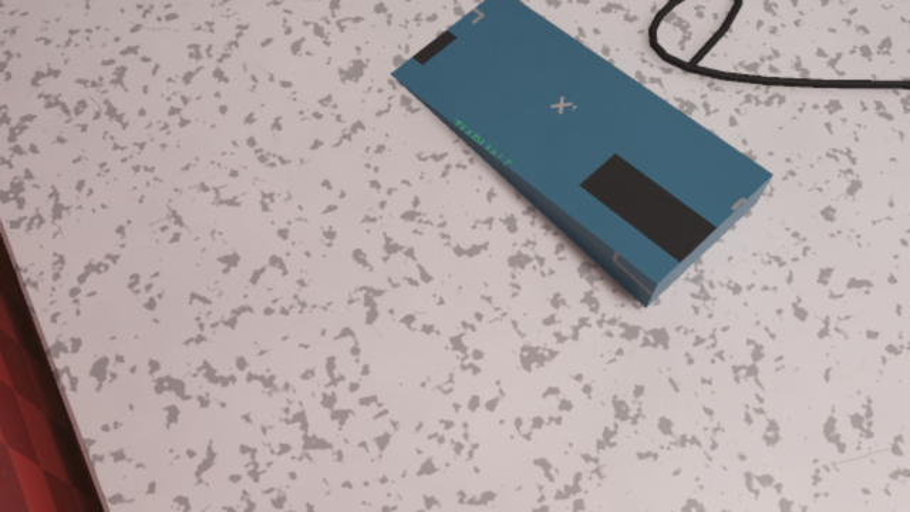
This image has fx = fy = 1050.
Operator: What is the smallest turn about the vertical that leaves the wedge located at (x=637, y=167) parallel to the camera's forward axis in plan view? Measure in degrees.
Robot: 44 deg
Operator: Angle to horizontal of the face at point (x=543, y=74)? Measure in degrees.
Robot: 9 deg
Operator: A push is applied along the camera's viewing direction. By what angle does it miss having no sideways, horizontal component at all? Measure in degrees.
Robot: 24 deg
